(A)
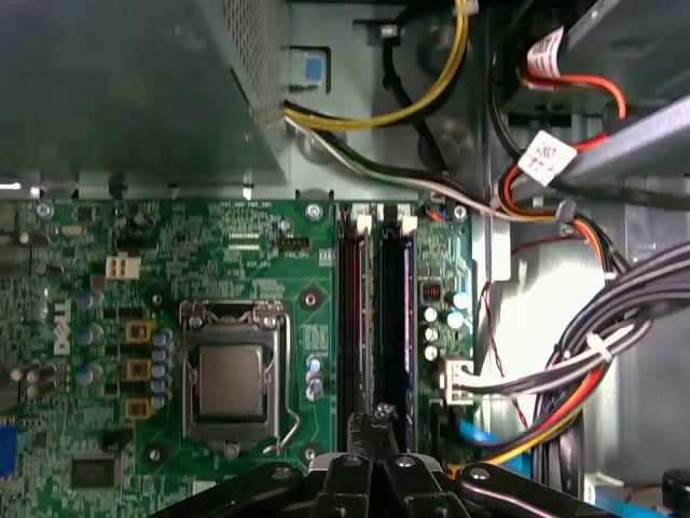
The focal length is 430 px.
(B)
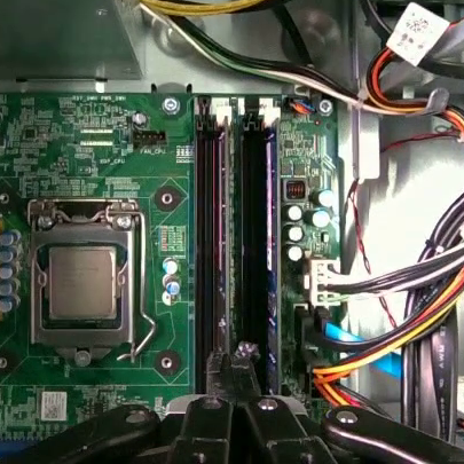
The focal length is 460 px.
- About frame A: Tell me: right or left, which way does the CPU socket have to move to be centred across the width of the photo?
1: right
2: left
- 1: right
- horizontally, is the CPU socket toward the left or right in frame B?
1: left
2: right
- 1: left
